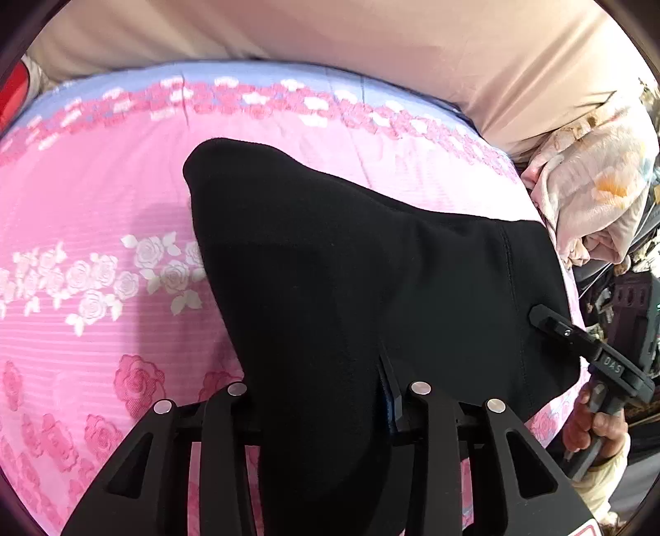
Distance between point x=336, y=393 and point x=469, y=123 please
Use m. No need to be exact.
Close to 0.71 meters.
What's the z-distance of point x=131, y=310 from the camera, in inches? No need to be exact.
Roughly 5 inches.
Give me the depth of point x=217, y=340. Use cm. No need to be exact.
I'd estimate 14 centimeters.
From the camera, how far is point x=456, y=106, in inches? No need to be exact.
It's 18 inches away.
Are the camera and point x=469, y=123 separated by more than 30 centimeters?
yes
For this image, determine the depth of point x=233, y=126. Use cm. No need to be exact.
It's roughly 23 centimeters from the lens.
